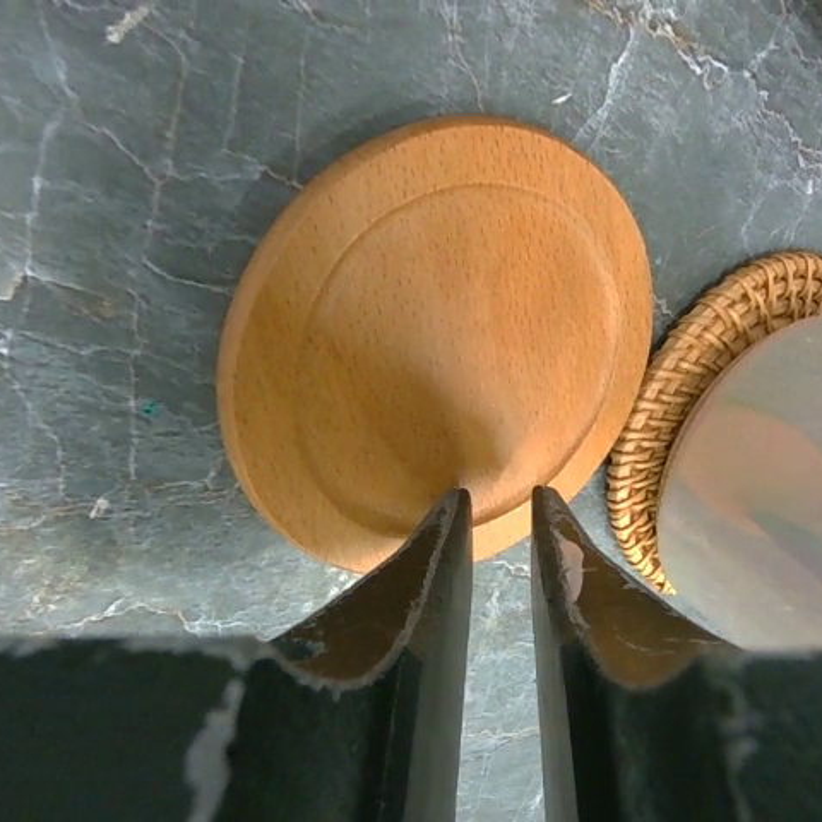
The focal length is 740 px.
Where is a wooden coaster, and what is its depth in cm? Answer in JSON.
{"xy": [437, 333], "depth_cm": 13.2}
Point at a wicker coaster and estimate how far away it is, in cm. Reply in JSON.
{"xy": [790, 286], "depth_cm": 18.1}
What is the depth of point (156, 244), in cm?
10.8
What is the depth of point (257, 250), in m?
0.115
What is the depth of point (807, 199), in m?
0.182
